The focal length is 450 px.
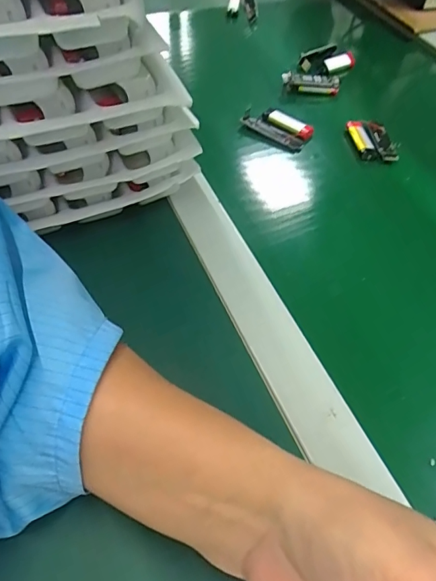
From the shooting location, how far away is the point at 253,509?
17.8 centimetres

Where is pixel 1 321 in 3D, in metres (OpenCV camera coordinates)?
(-0.088, 0.012, 0.184)

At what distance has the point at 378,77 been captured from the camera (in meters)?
0.74

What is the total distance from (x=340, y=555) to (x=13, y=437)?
14.0 centimetres

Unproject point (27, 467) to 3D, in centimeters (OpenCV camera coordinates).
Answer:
(-8.4, 7.8, 20.1)

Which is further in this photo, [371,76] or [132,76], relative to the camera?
[371,76]

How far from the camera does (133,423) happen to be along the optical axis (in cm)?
19.4

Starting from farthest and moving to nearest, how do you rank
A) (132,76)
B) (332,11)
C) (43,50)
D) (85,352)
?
(332,11)
(132,76)
(43,50)
(85,352)

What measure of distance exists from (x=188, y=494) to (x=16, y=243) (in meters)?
0.16

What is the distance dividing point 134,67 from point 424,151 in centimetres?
71.5

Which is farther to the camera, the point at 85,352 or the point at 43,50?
the point at 43,50

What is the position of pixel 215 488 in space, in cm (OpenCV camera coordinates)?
(-0.1, 8.0, 18.4)

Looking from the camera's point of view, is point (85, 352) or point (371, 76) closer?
point (85, 352)

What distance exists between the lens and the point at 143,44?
256mm

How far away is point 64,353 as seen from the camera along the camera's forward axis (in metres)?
0.21

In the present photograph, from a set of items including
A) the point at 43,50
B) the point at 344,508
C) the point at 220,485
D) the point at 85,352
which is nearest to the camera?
the point at 344,508

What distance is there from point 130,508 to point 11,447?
0.06 m

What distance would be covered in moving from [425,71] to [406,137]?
110 millimetres

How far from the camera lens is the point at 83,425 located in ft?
0.64

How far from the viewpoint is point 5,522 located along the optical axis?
0.22 m

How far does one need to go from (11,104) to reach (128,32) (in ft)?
0.26

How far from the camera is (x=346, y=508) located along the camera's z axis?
163 mm

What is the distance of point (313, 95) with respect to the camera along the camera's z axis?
0.54m
